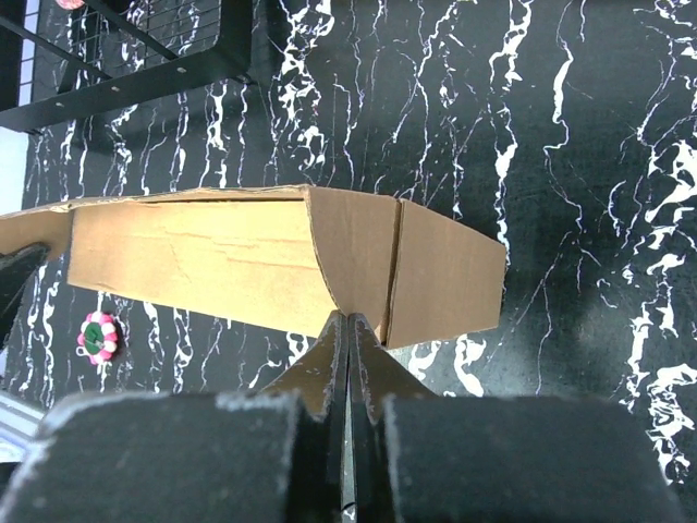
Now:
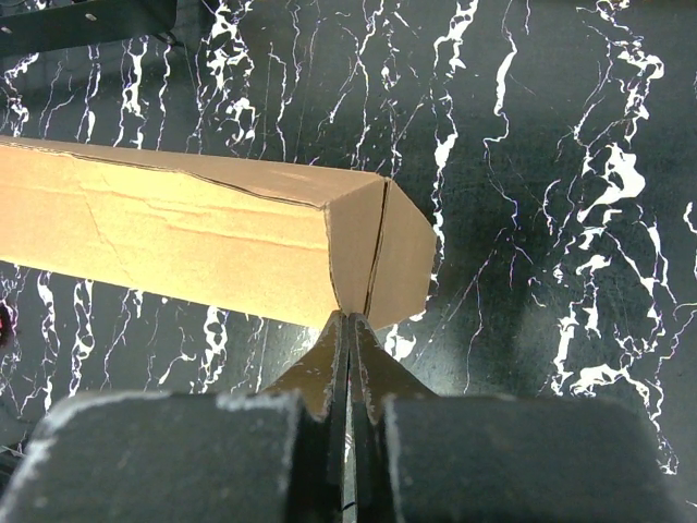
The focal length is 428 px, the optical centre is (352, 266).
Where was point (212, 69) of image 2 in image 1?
[284, 102]
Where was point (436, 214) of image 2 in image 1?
[499, 222]
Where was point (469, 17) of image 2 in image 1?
[523, 31]
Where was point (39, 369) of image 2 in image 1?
[148, 376]
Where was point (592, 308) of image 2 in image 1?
[667, 308]
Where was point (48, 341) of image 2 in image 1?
[154, 351]
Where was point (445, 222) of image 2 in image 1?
[510, 230]
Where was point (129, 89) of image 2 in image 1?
[212, 127]
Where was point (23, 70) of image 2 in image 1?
[126, 118]
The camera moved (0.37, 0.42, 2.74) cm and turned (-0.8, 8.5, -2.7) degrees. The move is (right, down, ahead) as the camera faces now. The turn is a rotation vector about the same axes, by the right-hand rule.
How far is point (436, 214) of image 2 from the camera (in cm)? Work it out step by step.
In image 1: (499, 222)
Lens distortion: small
Without the rotation = (499, 222) rotated by (0.8, -8.5, 2.7) degrees = (433, 223)
Shift in y = 223 − 214 = 9 px, too small to triangulate
Depth ≈ 33.2 cm
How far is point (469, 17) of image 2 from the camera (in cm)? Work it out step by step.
In image 1: (523, 31)
Lens distortion: small
Without the rotation = (523, 31) rotated by (0.8, -8.5, 2.7) degrees = (464, 41)
Shift in y = 41 − 17 = 24 px
Pixels from centre = 41 − 266 = -225 px
Depth = (focal length × move down − pixels from centre × move ahead) ÷ shift = (428 × 0.42 − (-225) × 2.74) ÷ 24 = (179.76 − (-616.5)) ÷ 24 = 796.26 ÷ 24 = 33.2 cm
